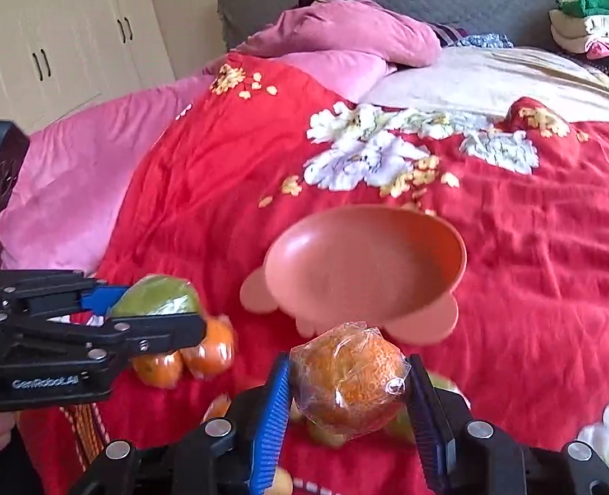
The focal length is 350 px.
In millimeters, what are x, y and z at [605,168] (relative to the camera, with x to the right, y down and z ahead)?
(364, -110, 295)

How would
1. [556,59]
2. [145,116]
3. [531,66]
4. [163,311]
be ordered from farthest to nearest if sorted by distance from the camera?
1. [556,59]
2. [531,66]
3. [145,116]
4. [163,311]

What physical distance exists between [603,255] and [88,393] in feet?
1.09

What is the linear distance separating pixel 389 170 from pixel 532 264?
0.662 feet

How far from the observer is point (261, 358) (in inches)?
9.10

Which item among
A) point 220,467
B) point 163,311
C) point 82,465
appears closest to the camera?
point 220,467

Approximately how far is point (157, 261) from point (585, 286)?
0.41m

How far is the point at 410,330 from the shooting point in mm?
194

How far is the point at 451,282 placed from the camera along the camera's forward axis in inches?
8.50

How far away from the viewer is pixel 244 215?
1.220ft

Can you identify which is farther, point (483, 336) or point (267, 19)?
point (267, 19)

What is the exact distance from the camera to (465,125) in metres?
0.48

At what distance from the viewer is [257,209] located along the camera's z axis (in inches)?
14.75

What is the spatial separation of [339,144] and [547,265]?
1.087 ft

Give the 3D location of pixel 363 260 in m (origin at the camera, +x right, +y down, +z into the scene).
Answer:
(0.048, 0.011, 0.279)

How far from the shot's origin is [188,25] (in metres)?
2.20

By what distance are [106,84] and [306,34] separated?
199.7 cm

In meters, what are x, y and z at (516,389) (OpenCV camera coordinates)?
(0.118, 0.078, 0.153)

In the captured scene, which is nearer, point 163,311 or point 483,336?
point 163,311

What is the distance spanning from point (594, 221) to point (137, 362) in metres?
0.40

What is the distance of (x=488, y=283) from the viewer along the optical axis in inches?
8.70

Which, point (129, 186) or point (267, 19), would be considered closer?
point (129, 186)

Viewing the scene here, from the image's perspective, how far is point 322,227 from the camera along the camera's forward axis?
0.31 meters
